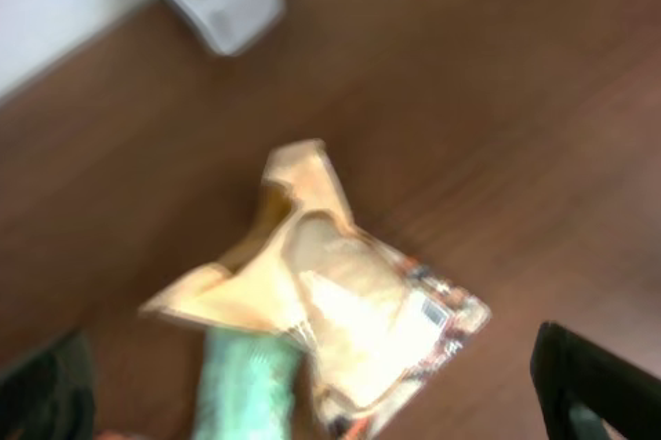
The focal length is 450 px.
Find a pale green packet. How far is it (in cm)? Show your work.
Pixel: (250, 366)
Opposite edges: (200, 382), (292, 395)
Apparent span = √((292 - 200)² + (395 - 382)²) = 93 px
Physical span ≈ 6.7 cm
Distance from the camera = focal length × physical span / apparent span = 450 × 6.7 / 93 = 32.4 cm
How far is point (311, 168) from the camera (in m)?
0.306
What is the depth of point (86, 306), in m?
0.390
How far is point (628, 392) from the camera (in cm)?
6.9
